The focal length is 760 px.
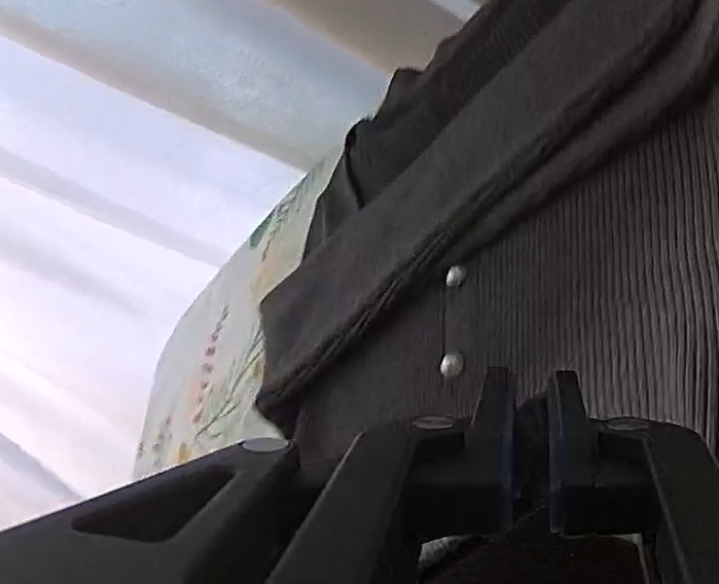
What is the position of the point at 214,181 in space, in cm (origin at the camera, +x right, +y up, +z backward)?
(-14.5, 10.5, -75.1)

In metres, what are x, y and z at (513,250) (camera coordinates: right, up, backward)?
(0.067, 0.018, -0.333)

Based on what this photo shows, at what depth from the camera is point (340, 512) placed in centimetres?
7.9

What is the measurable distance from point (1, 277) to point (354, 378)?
2.129 ft

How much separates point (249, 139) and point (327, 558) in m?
0.643

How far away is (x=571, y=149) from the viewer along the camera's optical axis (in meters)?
0.304

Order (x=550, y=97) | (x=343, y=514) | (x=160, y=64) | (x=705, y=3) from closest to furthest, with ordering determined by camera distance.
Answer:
(x=343, y=514) → (x=705, y=3) → (x=550, y=97) → (x=160, y=64)

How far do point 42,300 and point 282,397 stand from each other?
570 millimetres

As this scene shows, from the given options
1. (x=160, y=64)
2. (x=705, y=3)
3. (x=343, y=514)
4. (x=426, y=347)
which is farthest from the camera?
(x=160, y=64)

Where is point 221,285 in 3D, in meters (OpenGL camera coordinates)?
(-0.148, 0.005, -0.819)

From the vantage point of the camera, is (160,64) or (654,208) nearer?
(654,208)

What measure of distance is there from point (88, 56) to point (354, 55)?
23.7 cm

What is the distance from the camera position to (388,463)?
0.291 feet

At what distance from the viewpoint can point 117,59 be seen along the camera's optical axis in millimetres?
615

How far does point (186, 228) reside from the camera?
81.0 centimetres

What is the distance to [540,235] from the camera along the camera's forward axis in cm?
31.7

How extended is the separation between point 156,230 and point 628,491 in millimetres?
776

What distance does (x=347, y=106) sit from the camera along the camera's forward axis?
632 mm

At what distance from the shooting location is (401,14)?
20.90 inches

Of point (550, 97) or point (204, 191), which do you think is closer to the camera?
point (550, 97)

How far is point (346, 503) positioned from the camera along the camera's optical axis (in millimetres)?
81

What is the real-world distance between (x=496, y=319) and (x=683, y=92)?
0.125 metres

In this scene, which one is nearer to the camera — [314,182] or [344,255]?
[344,255]
